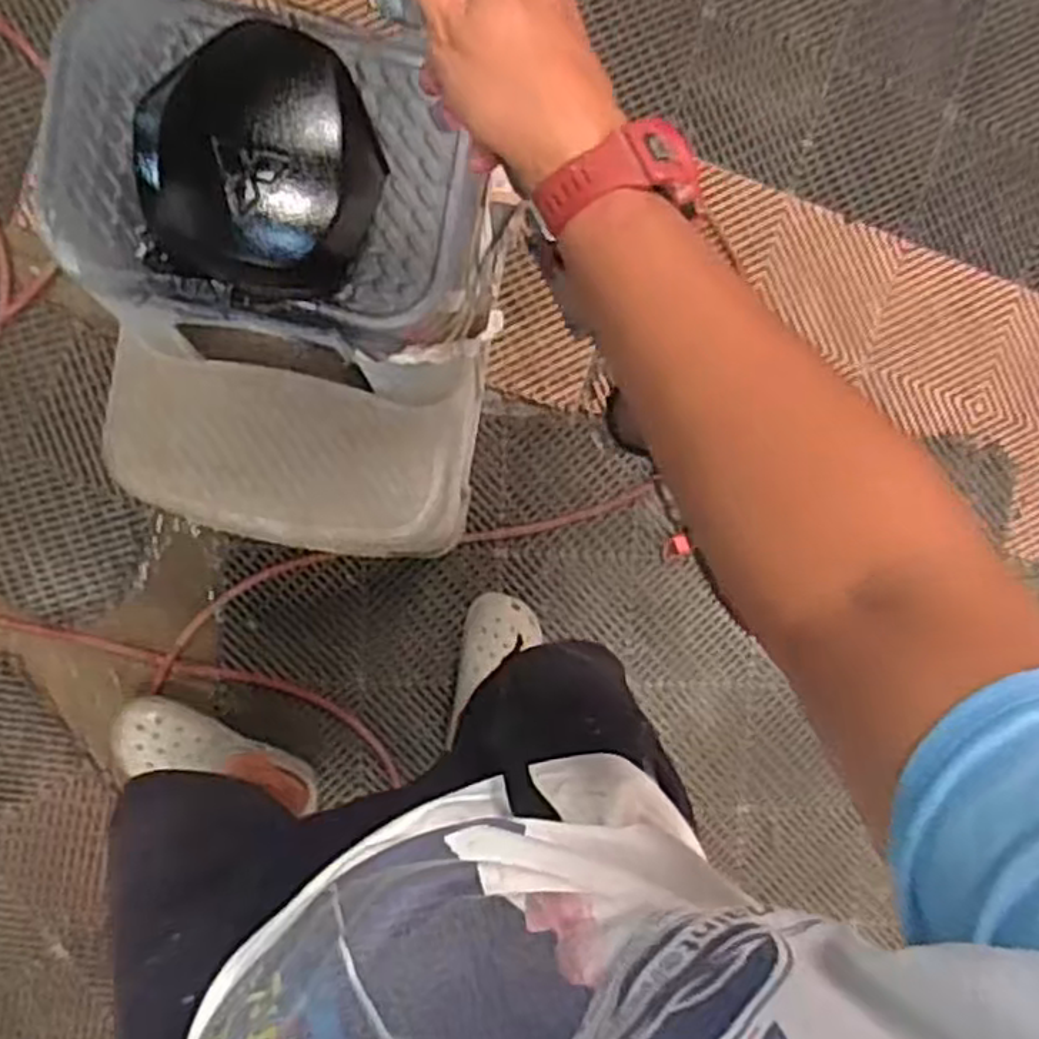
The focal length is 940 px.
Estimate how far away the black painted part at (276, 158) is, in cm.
70.2
